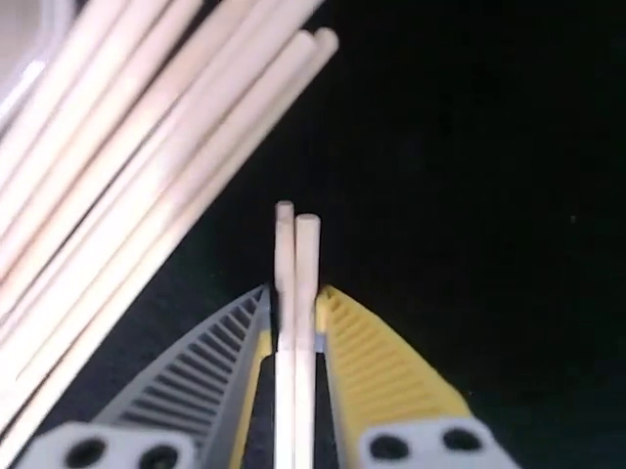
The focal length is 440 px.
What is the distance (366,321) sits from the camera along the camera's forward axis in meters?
0.112

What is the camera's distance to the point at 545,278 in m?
0.127

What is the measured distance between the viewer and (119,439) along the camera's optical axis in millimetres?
73

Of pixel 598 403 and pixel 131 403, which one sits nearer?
pixel 131 403

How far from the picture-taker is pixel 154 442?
72 millimetres

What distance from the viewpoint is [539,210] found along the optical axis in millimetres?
120

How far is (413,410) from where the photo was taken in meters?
0.085

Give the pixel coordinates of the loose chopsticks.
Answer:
(128,166)

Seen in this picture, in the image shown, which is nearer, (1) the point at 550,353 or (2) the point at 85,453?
(2) the point at 85,453

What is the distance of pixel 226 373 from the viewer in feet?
0.311

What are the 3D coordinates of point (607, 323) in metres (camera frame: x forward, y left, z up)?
(0.132, -0.090, -0.028)

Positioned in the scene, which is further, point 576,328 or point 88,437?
point 576,328

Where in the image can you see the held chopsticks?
(295, 294)

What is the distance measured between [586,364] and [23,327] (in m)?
0.169

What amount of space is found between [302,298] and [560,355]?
83mm

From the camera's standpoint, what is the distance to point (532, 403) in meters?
0.144

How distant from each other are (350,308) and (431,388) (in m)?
0.031

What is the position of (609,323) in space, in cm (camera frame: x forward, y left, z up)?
(13.2, -9.1, -2.8)

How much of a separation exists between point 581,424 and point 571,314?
0.045 metres
